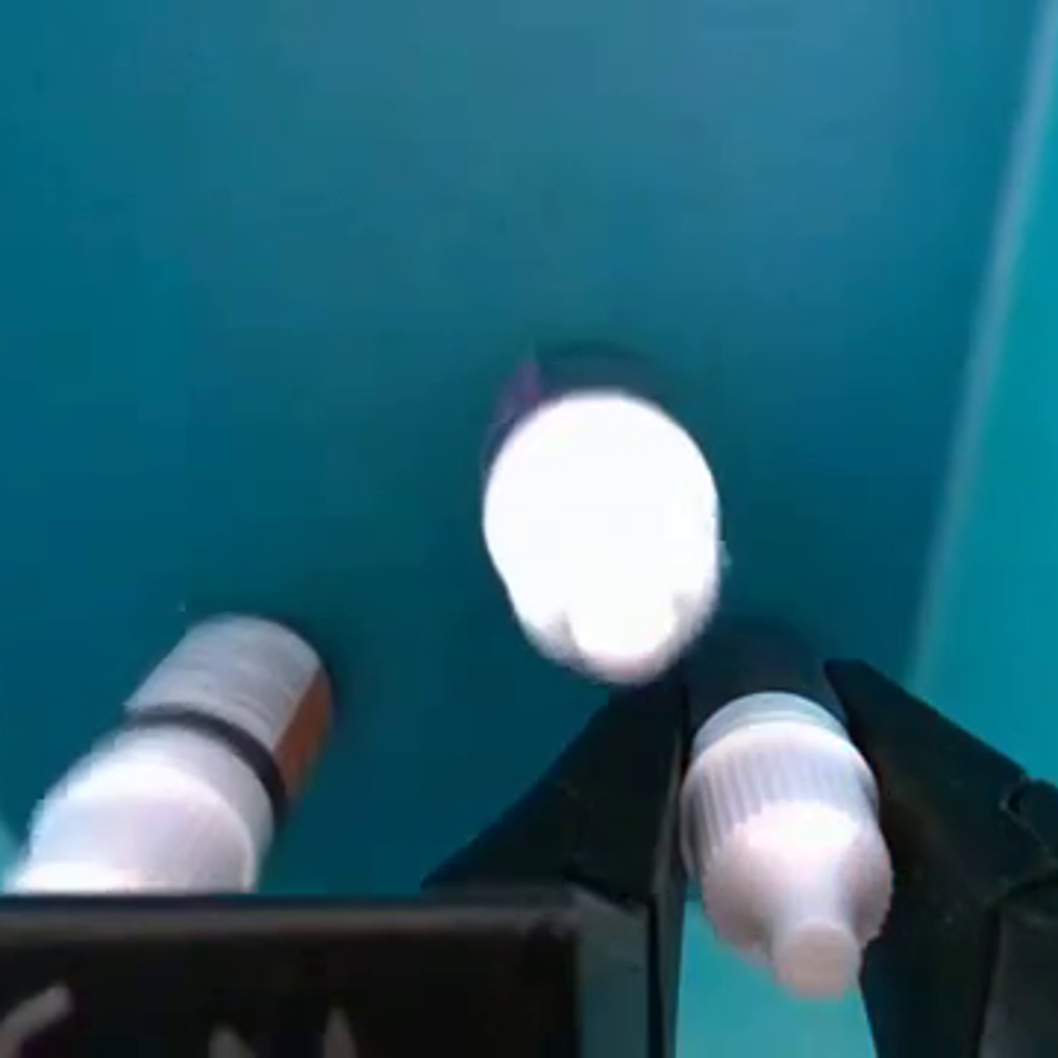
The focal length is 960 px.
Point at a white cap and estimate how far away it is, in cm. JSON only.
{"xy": [783, 841], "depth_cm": 6.7}
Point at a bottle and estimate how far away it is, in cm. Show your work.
Location: (163, 812)
Edge pixels: (108, 738), (281, 825)
Apparent size = sqrt((281 - 108)^2 + (825 - 738)^2) = 194 px
Physical size: about 1.6 cm
Distance = focal length * physical size / apparent size = 960 * 1.6 / 194 = 7.9 cm
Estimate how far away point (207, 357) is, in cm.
8.9
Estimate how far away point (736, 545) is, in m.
0.105
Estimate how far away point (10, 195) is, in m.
0.083
